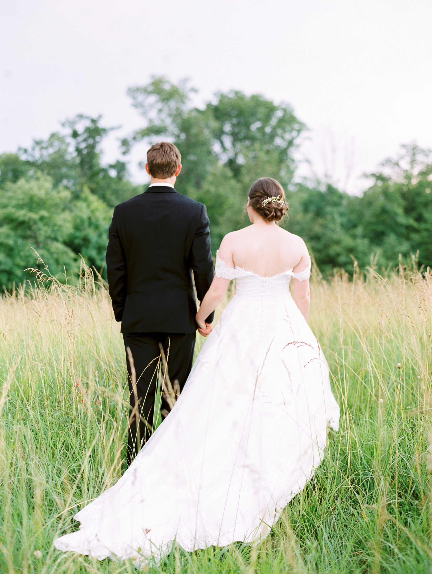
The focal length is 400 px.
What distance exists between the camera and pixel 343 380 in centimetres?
350

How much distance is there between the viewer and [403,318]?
300cm

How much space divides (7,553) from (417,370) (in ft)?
9.69

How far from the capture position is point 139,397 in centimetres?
295

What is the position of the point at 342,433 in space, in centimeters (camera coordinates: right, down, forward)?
(88, 101, 277)

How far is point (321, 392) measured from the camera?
283cm

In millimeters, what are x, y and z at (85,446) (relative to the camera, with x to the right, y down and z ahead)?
(-874, 1070, 2678)

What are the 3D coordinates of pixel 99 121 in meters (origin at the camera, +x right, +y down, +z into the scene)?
(-7.53, -10.74, 25.98)

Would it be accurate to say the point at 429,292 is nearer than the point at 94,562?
No

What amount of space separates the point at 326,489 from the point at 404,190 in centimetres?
2483

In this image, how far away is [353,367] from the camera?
3977 mm

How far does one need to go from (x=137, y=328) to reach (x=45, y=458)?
3.29 ft

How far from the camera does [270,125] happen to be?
30062 millimetres

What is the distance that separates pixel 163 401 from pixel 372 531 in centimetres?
165

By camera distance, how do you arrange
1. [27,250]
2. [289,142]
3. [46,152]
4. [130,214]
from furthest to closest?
[289,142] → [46,152] → [27,250] → [130,214]

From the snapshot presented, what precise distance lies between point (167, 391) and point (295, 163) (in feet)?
94.8

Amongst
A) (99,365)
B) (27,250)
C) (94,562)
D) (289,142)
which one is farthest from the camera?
(289,142)

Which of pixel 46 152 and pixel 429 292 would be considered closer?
pixel 429 292

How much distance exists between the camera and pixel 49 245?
15.5 m

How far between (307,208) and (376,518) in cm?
2505

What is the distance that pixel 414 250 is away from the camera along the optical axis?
22234 millimetres

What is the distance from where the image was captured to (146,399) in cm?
299

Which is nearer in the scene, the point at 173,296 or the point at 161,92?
the point at 173,296
